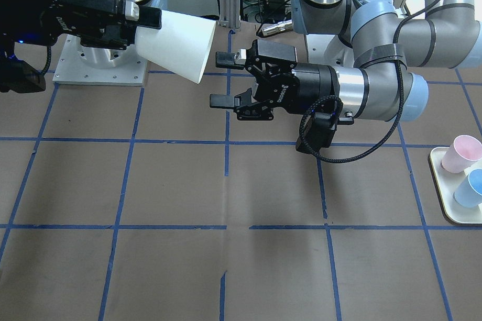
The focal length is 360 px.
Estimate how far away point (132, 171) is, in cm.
91.3
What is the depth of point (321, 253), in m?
0.829
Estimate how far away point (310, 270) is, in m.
0.811
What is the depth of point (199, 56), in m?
0.423
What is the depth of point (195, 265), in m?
0.802
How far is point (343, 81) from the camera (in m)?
0.518
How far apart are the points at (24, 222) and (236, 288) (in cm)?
50.7
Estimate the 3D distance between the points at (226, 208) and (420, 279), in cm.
46.8
